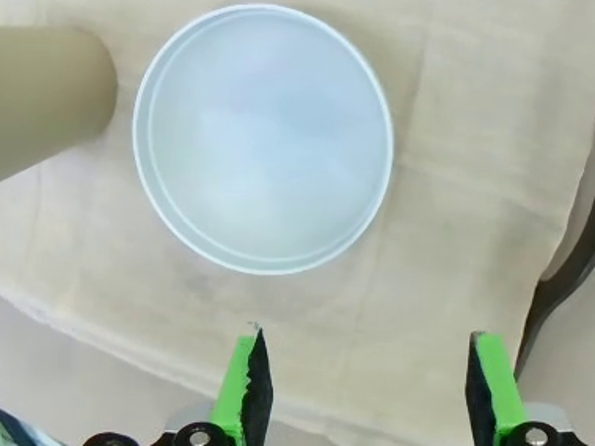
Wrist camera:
Determine the distance from the whitish bowl near (261, 137) to pixel (393, 272). Measure in inches.
Approximately 3.8 inches

Determine the distance from the beige mat near (479, 7) to pixel (19, 186). Measure in inches.
Approximately 11.6 inches

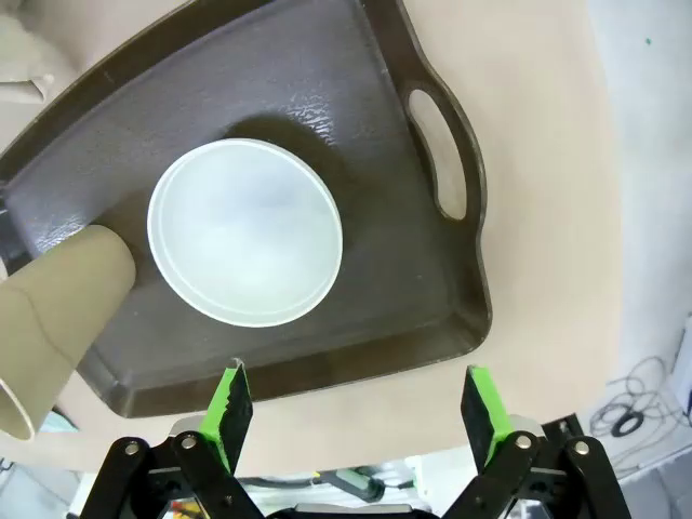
Determine the distance from pixel (22, 413) to the bowl near (245, 231). Measure in inches.
Approximately 7.2 inches

Determine the distance from pixel (461, 378) to pixel (664, 285). Measure in inches.
Approximately 61.0 inches

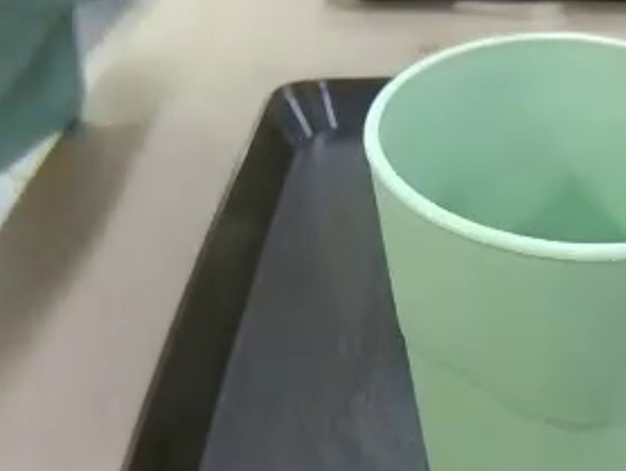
Determine the distance from pixel (66, 357) to the green cup near (568, 296). Measure in inches.
Approximately 11.2 inches

Determine the distance from pixel (206, 294) to pixel (593, 172). Measure in inches.
Approximately 7.5 inches

